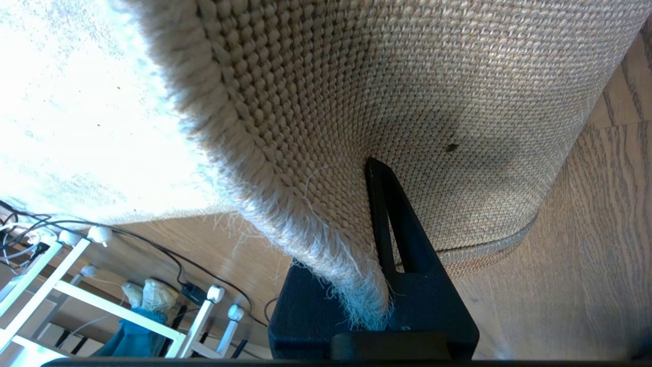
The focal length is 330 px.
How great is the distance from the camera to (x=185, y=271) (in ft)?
3.599

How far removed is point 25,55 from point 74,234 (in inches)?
31.37

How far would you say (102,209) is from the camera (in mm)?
796

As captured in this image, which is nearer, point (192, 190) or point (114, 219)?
point (192, 190)

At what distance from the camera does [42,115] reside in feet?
1.672

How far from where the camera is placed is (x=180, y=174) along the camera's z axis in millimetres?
530

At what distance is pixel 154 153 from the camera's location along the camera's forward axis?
0.498 metres

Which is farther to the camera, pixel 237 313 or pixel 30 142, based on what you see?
pixel 237 313

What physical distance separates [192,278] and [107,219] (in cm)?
37.0

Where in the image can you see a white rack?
(117, 309)

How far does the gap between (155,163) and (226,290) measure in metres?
0.722

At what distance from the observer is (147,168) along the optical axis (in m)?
0.545

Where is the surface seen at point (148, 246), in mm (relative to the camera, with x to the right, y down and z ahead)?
(-556, 178, 1023)

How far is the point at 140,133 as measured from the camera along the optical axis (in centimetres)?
46.5

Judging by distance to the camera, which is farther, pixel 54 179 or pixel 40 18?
pixel 54 179

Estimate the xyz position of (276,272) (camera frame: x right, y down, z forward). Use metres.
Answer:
(-0.131, 0.215, 0.849)

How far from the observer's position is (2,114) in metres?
0.549

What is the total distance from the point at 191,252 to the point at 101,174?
37.1 cm
